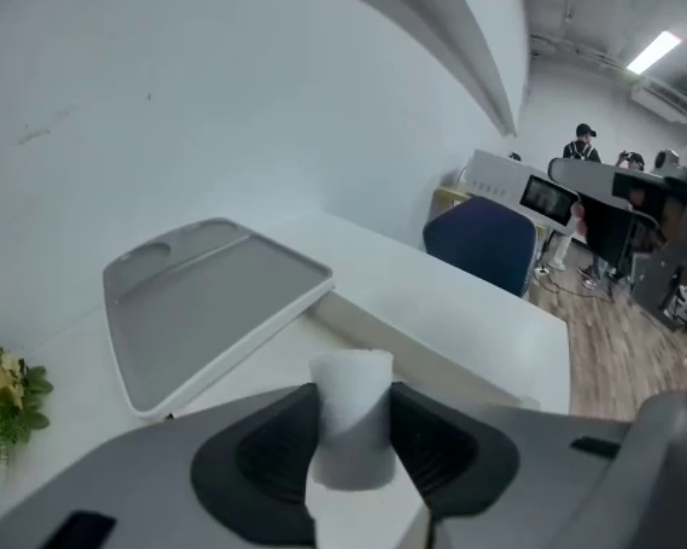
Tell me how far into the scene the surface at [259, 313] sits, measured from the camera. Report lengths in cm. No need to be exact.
17
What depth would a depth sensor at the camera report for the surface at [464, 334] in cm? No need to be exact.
25
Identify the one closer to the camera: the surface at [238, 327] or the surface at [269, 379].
surface at [238, 327]
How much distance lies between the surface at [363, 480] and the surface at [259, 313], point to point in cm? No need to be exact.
14
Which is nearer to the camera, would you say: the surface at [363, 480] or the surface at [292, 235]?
surface at [363, 480]
